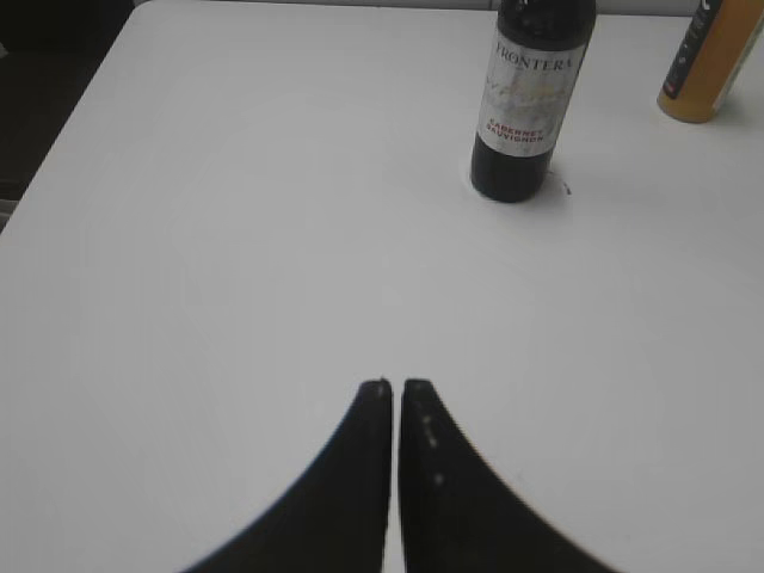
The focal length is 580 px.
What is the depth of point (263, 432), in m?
0.35
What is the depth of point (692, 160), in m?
0.51
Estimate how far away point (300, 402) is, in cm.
36.3
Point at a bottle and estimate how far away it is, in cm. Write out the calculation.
Position in the image: (542, 36)
Endpoints: (484, 88), (568, 105)
Apparent span = √((568 − 484)² + (105 − 88)²) = 86 px
True span ≈ 5.7 cm
Depth = focal length × true span / apparent span = 580 × 5.7 / 86 = 38.4 cm
